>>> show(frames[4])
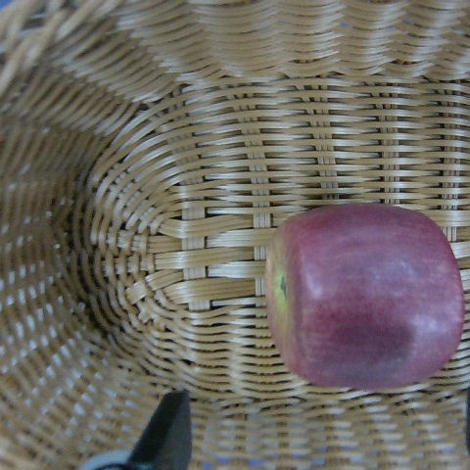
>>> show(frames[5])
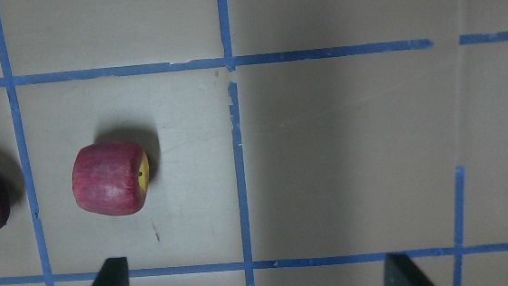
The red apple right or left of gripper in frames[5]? left
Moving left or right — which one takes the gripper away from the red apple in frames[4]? left
